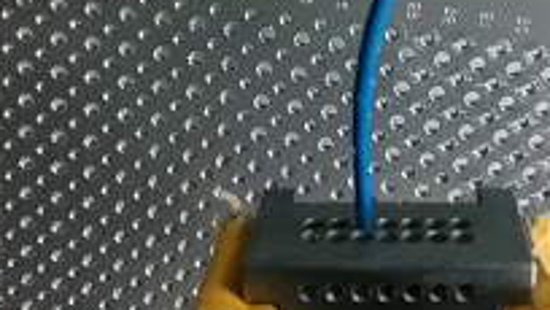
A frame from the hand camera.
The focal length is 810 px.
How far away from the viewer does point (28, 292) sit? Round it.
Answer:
Looks like 0.55m.
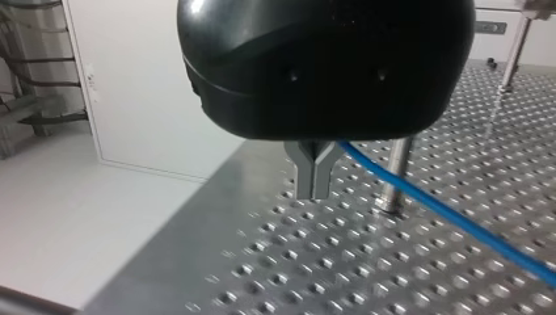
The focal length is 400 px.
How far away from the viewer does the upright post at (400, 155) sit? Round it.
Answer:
Looks like 0.25m.
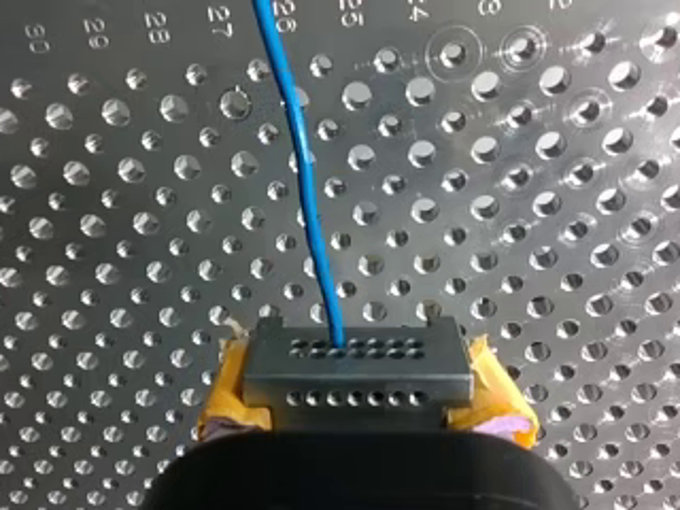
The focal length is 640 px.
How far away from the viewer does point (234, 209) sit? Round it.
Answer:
Looks like 0.23m.
